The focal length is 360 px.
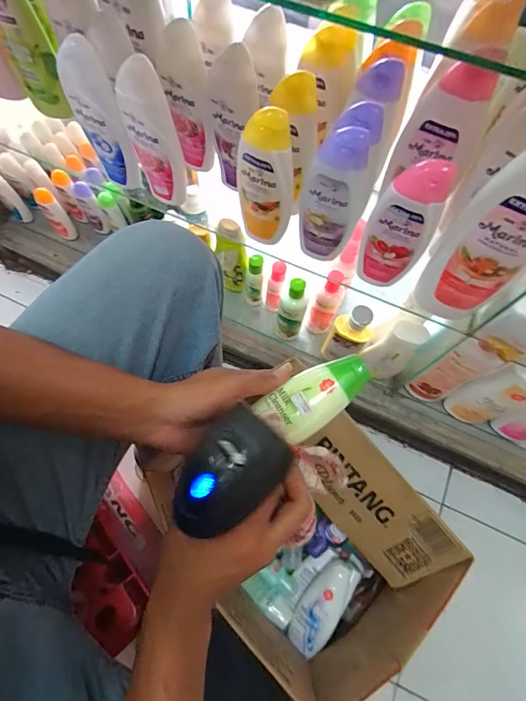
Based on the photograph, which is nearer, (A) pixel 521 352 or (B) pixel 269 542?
(B) pixel 269 542

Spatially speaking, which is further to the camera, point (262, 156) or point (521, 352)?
point (521, 352)

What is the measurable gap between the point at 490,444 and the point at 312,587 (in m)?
0.417

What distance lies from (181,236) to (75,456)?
0.777ft

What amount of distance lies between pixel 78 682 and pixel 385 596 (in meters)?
0.397

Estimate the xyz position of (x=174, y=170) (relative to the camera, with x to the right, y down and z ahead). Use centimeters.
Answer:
(-11.0, -22.3, 45.3)

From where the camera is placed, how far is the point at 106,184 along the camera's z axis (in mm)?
728

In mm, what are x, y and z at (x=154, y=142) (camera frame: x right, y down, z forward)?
(-125, -239, 418)

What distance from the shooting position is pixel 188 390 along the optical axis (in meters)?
0.299

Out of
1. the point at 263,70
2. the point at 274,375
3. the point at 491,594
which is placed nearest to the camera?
the point at 274,375

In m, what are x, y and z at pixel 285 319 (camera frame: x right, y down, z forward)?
(0.041, -0.054, 0.646)

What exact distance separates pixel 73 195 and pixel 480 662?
117.5 cm

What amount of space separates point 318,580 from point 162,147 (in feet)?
1.923

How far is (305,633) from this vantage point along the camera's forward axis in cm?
48.0

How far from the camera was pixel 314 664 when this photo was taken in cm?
46.5

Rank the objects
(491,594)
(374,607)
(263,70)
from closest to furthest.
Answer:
(263,70)
(374,607)
(491,594)

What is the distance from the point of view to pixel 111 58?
1.297ft

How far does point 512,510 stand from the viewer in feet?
2.340

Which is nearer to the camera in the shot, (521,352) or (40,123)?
(521,352)

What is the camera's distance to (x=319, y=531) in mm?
521

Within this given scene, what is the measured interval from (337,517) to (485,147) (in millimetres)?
463

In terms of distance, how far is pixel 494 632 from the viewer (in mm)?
683

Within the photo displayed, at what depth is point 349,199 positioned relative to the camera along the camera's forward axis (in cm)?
38.0
